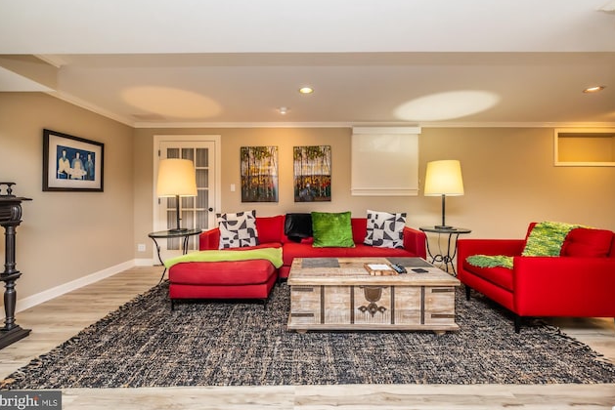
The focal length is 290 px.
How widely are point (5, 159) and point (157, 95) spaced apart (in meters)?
1.50

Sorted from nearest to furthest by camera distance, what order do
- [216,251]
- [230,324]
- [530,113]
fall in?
1. [230,324]
2. [216,251]
3. [530,113]

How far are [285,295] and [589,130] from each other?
17.2 feet

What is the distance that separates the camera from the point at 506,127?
4563 mm

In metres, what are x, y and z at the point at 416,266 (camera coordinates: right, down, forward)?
(0.97, 0.55, 2.60)

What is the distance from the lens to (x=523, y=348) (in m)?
2.05

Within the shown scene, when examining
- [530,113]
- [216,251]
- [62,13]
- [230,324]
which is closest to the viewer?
[62,13]

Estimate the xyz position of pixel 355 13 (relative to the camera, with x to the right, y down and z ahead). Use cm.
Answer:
(26, -104, 158)

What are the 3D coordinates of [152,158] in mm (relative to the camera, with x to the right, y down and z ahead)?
(-2471, -737, 4607)

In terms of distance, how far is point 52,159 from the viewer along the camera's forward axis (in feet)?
10.2

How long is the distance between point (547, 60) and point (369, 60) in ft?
5.03

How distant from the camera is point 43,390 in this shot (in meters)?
1.60

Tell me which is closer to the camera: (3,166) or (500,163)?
(3,166)

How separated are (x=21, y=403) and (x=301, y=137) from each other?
3976mm

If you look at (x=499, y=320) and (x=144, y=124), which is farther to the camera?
(x=144, y=124)

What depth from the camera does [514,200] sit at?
15.1 ft

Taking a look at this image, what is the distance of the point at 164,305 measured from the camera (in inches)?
114

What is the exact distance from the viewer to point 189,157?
464 centimetres

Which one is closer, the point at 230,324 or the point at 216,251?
the point at 230,324

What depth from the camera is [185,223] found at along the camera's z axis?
4.65 metres

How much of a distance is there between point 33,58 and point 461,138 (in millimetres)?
5163

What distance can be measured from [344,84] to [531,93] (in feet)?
7.06

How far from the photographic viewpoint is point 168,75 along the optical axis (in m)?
2.77
